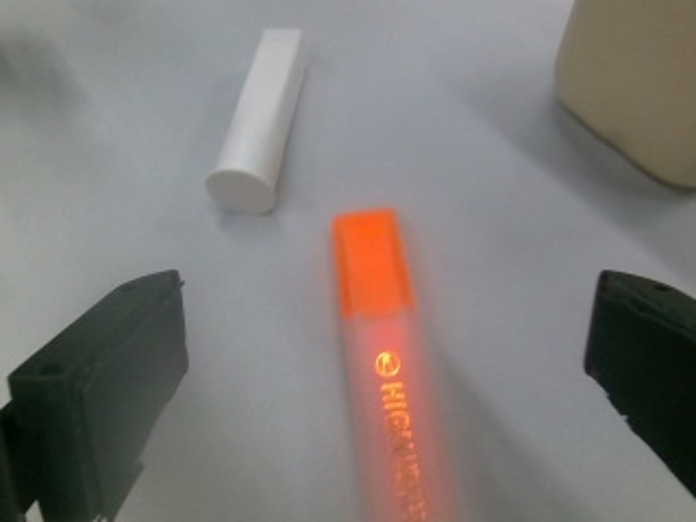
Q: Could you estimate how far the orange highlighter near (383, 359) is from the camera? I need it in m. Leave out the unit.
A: 0.144
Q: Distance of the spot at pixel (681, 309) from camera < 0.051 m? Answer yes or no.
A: No.
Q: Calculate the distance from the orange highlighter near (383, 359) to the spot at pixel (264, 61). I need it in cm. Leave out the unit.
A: 13.8
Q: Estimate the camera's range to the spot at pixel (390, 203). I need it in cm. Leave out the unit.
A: 18.7
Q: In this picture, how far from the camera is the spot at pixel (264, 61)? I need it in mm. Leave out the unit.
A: 203
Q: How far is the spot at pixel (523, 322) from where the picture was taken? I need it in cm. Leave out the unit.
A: 15.9
